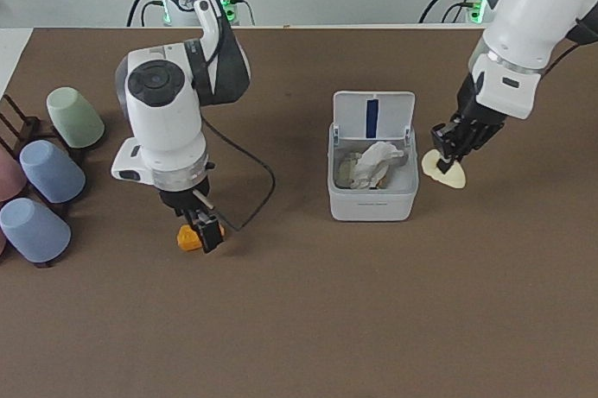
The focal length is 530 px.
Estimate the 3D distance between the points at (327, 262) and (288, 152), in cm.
24.2
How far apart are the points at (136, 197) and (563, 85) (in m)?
0.896
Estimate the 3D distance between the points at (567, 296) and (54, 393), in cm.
81.0
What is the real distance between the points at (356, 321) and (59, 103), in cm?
64.4
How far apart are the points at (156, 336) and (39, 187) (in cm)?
32.8
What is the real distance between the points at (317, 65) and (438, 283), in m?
0.541
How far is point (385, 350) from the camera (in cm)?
82.8
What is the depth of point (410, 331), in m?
0.846
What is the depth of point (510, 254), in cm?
92.5
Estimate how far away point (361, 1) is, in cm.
200.6
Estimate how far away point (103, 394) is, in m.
0.783
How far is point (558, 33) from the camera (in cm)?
60.8
